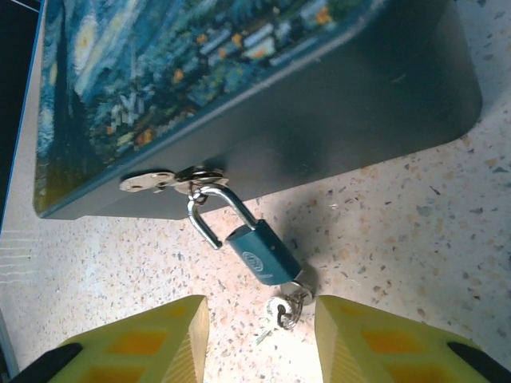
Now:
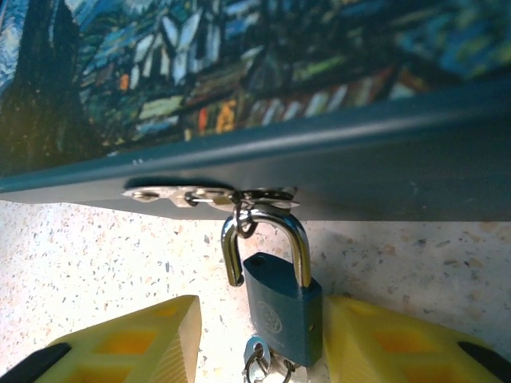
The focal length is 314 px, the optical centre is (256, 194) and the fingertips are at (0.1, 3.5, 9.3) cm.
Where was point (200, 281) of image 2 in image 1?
[202, 260]
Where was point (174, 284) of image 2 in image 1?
[186, 267]
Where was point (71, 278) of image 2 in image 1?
[114, 285]
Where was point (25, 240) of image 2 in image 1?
[76, 267]
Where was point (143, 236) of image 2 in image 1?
[159, 239]
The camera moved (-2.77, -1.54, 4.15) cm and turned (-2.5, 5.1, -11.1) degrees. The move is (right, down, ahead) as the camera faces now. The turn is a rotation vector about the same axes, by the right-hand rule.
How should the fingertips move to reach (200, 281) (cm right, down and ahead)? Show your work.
Same point in image 1: (202, 260)
Lens distortion: small
With the camera's turn undone = (202, 260) rotated by (2.5, -5.1, 11.1) degrees = (163, 233)
Disparity in y = 233 - 281 = -48 px
Pixels from centre = 233 - 194 = 39 px
Depth = (focal length * move down - pixels from centre * move ahead) / disparity = (314 * (-1.54) - 39 * 4.15) / (-48) = (-483.56 - 161.85) / (-48) = -645.41 / (-48) = 13.4 cm
Right of the camera = (x - centre x) * depth / focal length = (200 - 256) * 13.4 / 314 = -2.4 cm
Down from the camera = (y - centre y) * depth / focal length = (281 - 194) * 13.4 / 314 = 3.7 cm
Offset = (right, down, depth) - fingertips = (-2.4, 3.7, 13.4) - (0.1, 3.5, 9.3) = (-2.5, 0.2, 4.1) cm
Would closing now pinch that exact spot? no
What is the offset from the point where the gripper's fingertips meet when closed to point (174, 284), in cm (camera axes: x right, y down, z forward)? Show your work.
Same point in image 1: (186, 267)
Lens distortion: small
With the camera's turn undone = (186, 267) rotated by (2.5, -5.1, 11.1) degrees = (145, 237)
Disparity in y = 237 - 284 = -47 px
Pixels from centre = 237 - 194 = 43 px
Depth = (focal length * move down - pixels from centre * move ahead) / disparity = (314 * (-1.54) - 43 * 4.15) / (-47) = (-483.56 - 178.45) / (-47) = -662.01 / (-47) = 14.1 cm
Right of the camera = (x - centre x) * depth / focal length = (174 - 256) * 14.1 / 314 = -3.7 cm
Down from the camera = (y - centre y) * depth / focal length = (284 - 194) * 14.1 / 314 = 4.0 cm
Offset = (right, down, depth) - fingertips = (-3.7, 4.0, 14.1) - (0.1, 3.5, 9.3) = (-3.8, 0.5, 4.8) cm
Would closing now pinch that exact spot? no
